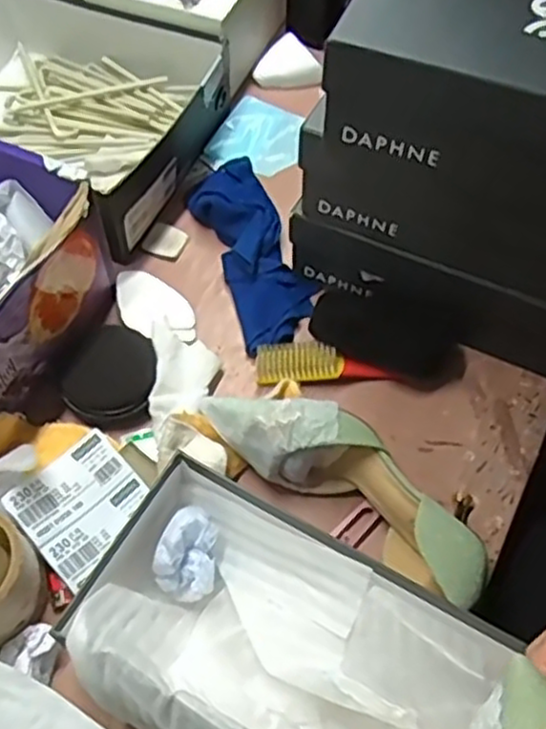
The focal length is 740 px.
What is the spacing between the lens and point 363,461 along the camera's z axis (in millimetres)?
608

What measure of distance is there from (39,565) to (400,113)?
43.0cm

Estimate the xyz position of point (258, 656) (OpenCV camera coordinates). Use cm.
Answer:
(-1.0, 20.7, 51.5)

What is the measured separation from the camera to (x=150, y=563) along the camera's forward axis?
0.56m

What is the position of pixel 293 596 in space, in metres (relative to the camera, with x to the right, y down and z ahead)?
(0.015, 0.167, 0.527)

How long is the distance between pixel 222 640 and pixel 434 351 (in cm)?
32.6

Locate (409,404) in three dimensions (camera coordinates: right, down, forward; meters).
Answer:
(0.126, 0.037, 0.683)

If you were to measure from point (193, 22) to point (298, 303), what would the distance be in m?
0.33

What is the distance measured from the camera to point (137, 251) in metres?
0.76

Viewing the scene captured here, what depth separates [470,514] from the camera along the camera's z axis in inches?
24.66

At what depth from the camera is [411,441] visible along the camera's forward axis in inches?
26.19

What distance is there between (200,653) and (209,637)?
0.01 meters

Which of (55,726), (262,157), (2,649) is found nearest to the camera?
(55,726)

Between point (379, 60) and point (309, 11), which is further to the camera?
point (309, 11)

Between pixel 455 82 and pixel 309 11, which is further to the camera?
pixel 309 11

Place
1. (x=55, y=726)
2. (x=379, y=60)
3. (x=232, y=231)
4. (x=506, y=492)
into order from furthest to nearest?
(x=232, y=231), (x=506, y=492), (x=379, y=60), (x=55, y=726)

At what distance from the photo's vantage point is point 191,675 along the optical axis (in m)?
0.50

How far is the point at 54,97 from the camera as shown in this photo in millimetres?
867

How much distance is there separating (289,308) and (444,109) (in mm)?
265

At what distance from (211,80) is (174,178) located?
0.12m

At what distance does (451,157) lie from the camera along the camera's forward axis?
54.0 centimetres

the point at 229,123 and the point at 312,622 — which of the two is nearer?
the point at 312,622

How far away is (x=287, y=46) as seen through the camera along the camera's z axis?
2.909ft
